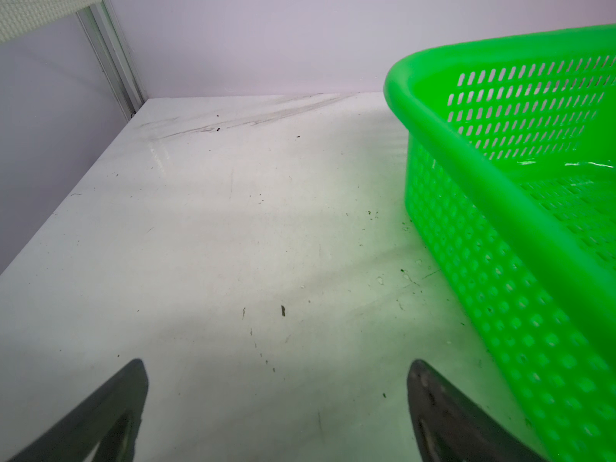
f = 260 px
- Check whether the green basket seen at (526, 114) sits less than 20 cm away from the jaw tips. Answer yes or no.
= No.
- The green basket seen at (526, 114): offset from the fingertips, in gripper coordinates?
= Right 19.9 cm; up 7.0 cm; forward 15.8 cm.
